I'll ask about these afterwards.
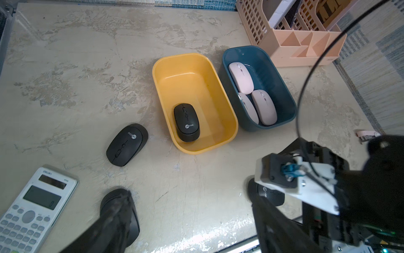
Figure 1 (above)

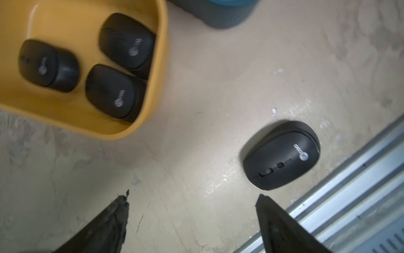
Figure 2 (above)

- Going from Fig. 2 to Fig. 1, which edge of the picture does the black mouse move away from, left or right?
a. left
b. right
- b.
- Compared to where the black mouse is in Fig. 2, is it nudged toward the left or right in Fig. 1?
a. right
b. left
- b.
